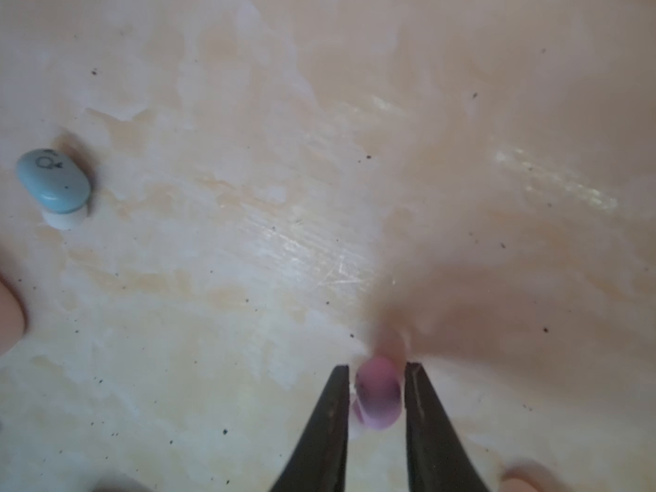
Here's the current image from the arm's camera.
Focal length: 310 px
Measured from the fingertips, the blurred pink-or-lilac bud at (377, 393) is 0.3 cm away.
